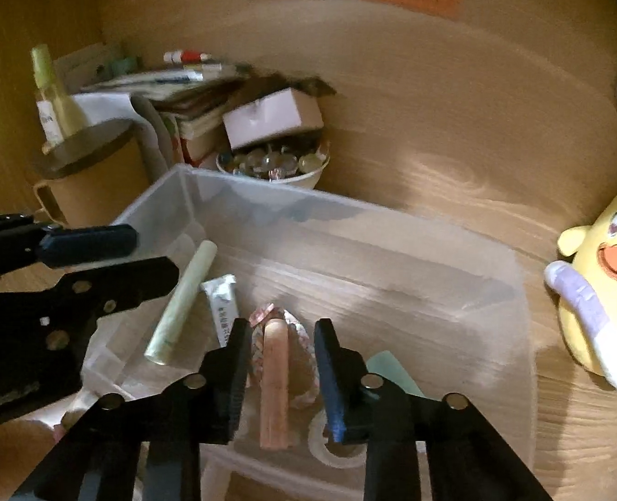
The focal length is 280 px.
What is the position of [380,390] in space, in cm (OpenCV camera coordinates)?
(2.2, 4.1, 7.5)

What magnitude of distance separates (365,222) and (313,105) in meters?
0.140

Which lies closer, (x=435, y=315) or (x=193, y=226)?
(x=435, y=315)

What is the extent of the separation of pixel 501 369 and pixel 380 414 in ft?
0.604

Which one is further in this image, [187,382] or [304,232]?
[304,232]

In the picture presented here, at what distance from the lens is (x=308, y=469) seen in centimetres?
12.8

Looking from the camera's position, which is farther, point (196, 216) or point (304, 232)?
point (196, 216)

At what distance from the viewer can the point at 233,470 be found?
12.4 cm

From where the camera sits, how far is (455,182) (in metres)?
0.264

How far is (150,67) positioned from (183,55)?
0.077 meters

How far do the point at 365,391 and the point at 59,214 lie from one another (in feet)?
1.027

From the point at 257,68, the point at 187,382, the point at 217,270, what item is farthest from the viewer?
the point at 257,68

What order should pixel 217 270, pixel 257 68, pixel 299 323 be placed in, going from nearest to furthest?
pixel 299 323 < pixel 217 270 < pixel 257 68

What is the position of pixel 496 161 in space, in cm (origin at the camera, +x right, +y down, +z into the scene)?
(19.1, -8.9, 22.9)

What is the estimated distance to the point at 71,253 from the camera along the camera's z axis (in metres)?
0.102

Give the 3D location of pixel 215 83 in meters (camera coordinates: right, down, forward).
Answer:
(-0.076, -0.144, 0.202)

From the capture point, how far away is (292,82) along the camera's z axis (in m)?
0.215

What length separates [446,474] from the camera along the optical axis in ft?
0.155

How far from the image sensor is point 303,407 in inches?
6.09

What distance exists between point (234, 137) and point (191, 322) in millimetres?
164

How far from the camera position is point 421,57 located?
197 millimetres

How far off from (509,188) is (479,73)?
122mm

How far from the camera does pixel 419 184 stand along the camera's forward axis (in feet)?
0.930
